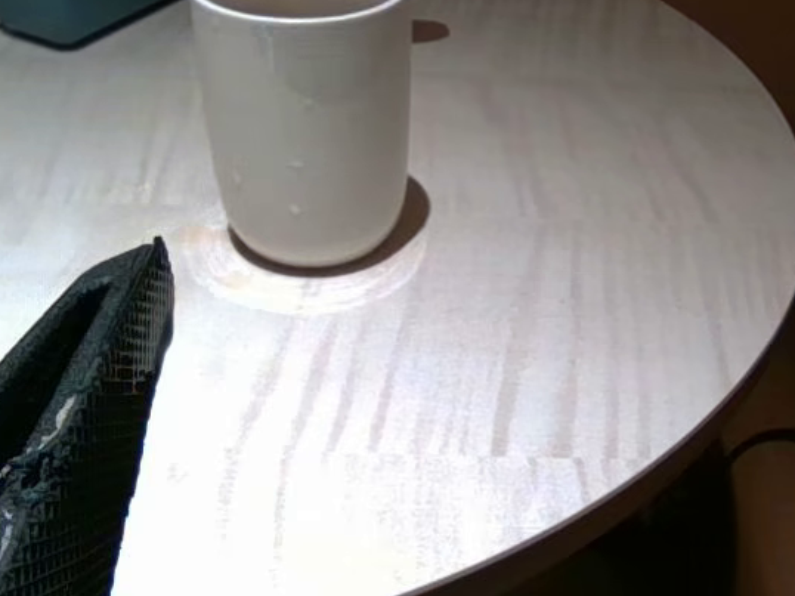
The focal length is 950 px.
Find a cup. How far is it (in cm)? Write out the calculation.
Location: (303, 102)
Opposite edges: (203, 104), (410, 104)
Size in the image = 410 - 203 = 207 px
Actual size ≈ 6.9 cm
Distance from the camera = focal length * actual size / size in the image = 950 * 6.9 / 207 = 31.7 cm
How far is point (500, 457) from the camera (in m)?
0.285
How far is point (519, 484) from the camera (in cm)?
27.7
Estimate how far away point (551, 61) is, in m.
0.495
